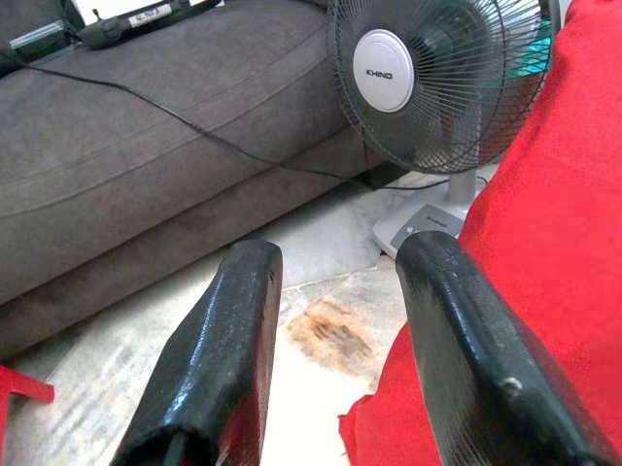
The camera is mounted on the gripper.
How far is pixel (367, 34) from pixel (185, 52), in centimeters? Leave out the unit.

32.1

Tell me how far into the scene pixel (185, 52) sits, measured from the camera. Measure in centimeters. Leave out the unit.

65.0

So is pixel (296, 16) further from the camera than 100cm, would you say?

No.

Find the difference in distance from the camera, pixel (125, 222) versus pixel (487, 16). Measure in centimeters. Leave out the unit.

23.6

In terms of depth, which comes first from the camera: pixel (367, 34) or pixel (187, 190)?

pixel (367, 34)

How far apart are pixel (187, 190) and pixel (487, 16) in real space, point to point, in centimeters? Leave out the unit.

50.4

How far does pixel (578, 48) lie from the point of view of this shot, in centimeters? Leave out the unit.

28.4

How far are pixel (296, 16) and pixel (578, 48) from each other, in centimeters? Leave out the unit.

52.3

